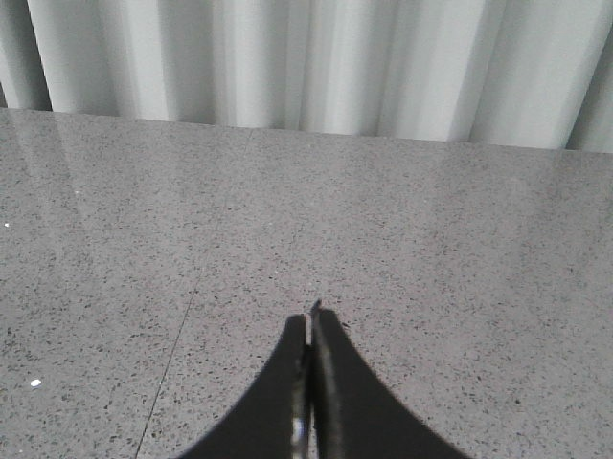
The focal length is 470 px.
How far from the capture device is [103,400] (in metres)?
0.30

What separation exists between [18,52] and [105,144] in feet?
0.64

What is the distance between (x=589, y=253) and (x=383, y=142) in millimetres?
287

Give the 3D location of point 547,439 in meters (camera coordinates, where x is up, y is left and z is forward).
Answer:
(-0.138, -0.152, 0.297)

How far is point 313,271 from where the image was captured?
1.363 feet

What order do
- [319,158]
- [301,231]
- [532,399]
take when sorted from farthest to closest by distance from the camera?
1. [319,158]
2. [301,231]
3. [532,399]

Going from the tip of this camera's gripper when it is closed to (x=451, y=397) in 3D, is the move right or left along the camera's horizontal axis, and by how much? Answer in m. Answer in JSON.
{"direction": "right", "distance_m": 0.096}

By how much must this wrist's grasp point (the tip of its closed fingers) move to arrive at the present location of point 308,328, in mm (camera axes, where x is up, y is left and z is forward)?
(-29, 0, 145)

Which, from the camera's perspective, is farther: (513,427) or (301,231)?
(301,231)

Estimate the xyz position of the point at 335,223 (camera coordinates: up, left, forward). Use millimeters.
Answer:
(-5, -33, 479)

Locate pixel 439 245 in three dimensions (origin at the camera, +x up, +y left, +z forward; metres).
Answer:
(-0.026, -0.132, 0.459)

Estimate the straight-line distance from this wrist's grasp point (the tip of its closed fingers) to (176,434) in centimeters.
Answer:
21.0

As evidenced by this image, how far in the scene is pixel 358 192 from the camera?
0.53 m

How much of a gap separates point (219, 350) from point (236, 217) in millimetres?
168

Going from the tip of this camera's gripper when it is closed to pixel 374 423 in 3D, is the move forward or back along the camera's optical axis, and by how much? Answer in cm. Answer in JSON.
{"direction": "back", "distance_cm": 4.8}

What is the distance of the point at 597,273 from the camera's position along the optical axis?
1.440ft

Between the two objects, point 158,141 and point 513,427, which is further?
point 158,141

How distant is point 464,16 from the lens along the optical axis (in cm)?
58.3

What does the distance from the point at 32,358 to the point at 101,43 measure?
472 mm

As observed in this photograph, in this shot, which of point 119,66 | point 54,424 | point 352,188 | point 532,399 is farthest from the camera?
point 119,66

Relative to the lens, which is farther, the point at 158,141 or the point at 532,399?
the point at 158,141

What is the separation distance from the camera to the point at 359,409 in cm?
7.2

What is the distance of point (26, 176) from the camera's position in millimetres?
517

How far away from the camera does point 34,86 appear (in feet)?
2.19

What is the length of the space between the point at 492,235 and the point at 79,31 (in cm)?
57.0

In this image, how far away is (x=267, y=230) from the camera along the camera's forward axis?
46.1 cm

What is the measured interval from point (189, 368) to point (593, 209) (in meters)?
0.47
